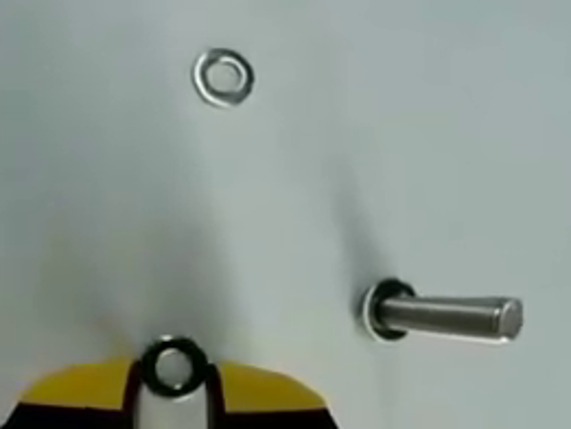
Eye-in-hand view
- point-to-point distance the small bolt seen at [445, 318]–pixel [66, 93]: 0.123 metres.
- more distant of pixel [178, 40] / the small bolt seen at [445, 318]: Pixel [178, 40].
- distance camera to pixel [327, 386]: 0.137 metres.
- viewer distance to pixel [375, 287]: 0.142 metres.
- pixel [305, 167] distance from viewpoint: 0.143 metres.
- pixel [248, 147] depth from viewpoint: 0.139 metres.
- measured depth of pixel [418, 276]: 0.150 metres.
